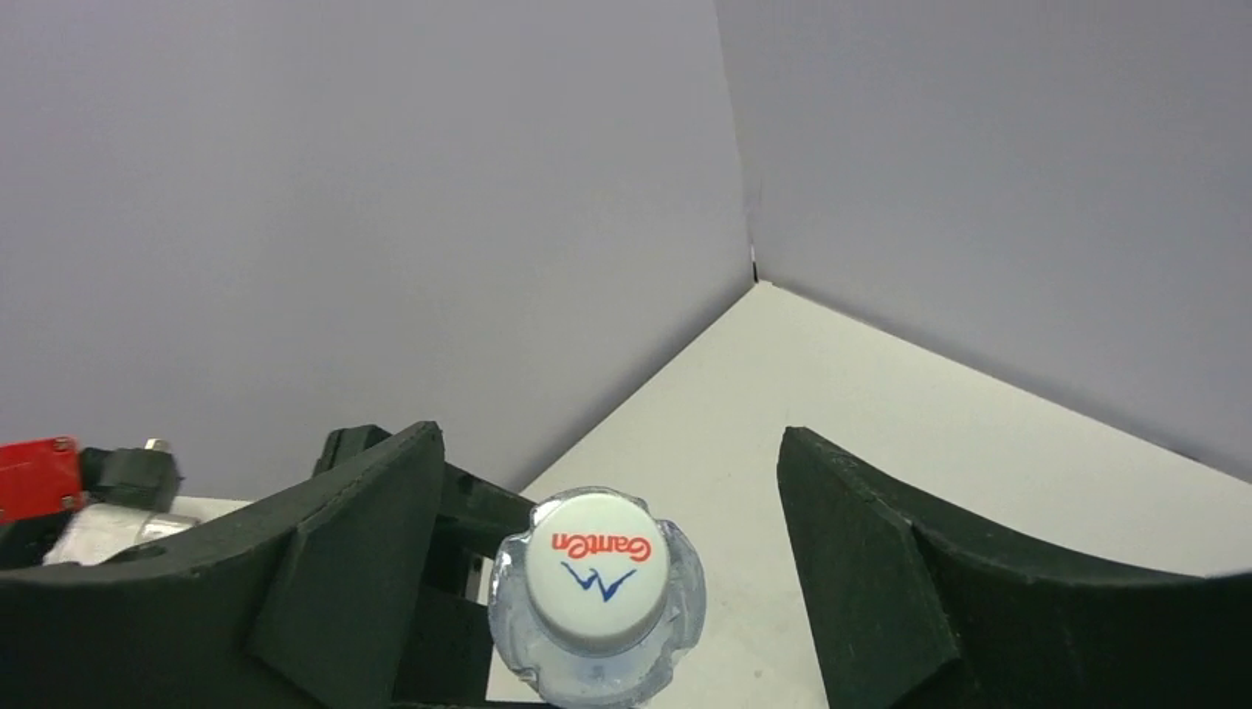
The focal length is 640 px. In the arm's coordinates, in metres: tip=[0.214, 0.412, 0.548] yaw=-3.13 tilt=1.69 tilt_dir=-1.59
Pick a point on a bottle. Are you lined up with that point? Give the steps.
Bottle: pixel (597, 575)
Spot straight below the gripper: below the image
Offset right in the image ≈ -0.003 m
Offset up in the image ≈ -0.032 m (measured parallel to the ground, though from here the point appears above the landing spot)
Image right, in the arm's axes = (cos(yaw), sin(yaw)) = (cos(-3.13), sin(-3.13)) = (-1.000, -0.012)
Image up, in the arm's axes = (-sin(yaw), cos(yaw)) = (0.012, -1.000)
Move = offset right · image right + offset up · image up = -0.003 · (-1.000, -0.012) + (-0.032) · (0.012, -1.000) = (0.003, 0.032) m
Target = tip + move = (0.214, 0.412) + (0.003, 0.032) = (0.217, 0.444) m
Distance to move = √(0.003² + 0.032²) = 0.032 m
Lined up (within 0.02 m)? 0.032 ≥ 0.02, so no
